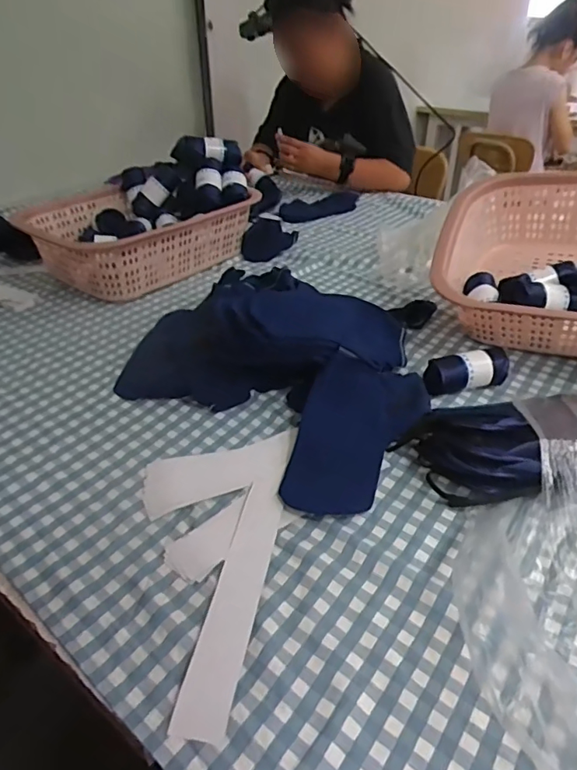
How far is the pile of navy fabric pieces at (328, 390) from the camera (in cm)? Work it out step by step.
Endpoints: (136, 346), (373, 503)
Physical size ≈ 32.2 cm
Apparent size = √((373 - 136)² + (503 - 346)²) = 284 px
Focal length ≈ 530 px
Depth = focal length · physical size / apparent size = 530 · 32.2 / 284 = 60.1 cm
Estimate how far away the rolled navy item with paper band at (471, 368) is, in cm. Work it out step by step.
Endpoints: (423, 380), (509, 363)
Physical size ≈ 10.0 cm
Apparent size = √((509 - 423)² + (380 - 363)²) = 88 px
Depth = focal length · physical size / apparent size = 530 · 10.0 / 88 = 60.2 cm
